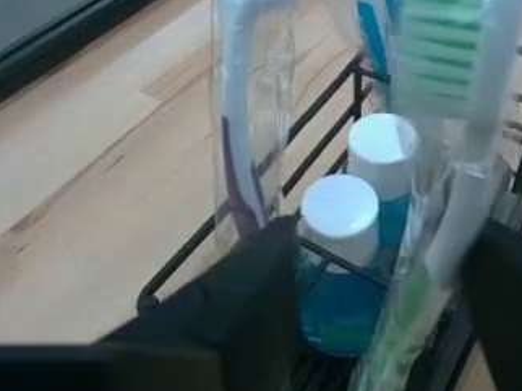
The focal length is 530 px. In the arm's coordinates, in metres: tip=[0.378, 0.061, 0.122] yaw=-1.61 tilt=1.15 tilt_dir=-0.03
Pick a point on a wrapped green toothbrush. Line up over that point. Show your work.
Wrapped green toothbrush: at (453, 85)
Where the gripper would land: below the picture
Gap right in the picture ≈ 0.010 m
Gap up in the picture ≈ 0.001 m
Picture right, in the arm's axes = (cos(yaw), sin(yaw)) = (cos(-1.61), sin(-1.61)) = (-0.039, -0.999)
Picture up, in the arm's axes = (-sin(yaw), cos(yaw)) = (0.999, -0.039)
Move = gap right * picture right + gap up * picture up = 0.010 * (-0.039, -0.999) + 0.001 * (0.999, -0.039) = (0.001, -0.010) m
New position = tip + move = (0.378, 0.061) + (0.001, -0.010) = (0.379, 0.051) m
Length of the move = sqrt(0.001^2 + (-0.010)^2) = 0.010 m
Lined up to begin with (within 0.02 m)? 0.010 < 0.02, so yes
